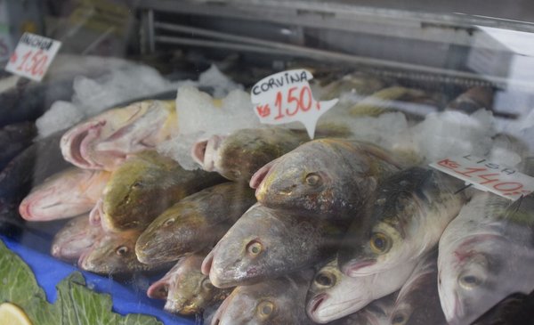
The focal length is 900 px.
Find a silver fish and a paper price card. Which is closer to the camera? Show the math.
Silver fish: at (270, 247), depth ≈ 89.0 cm
Paper price card: at (288, 100), depth ≈ 102.1 cm
Depths: 89.0 < 102.1
Closer to the camera: silver fish
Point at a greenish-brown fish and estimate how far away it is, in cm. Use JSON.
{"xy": [250, 150], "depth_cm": 97.2}
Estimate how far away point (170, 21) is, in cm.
149.4
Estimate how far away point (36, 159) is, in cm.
117.8
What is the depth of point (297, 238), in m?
0.90
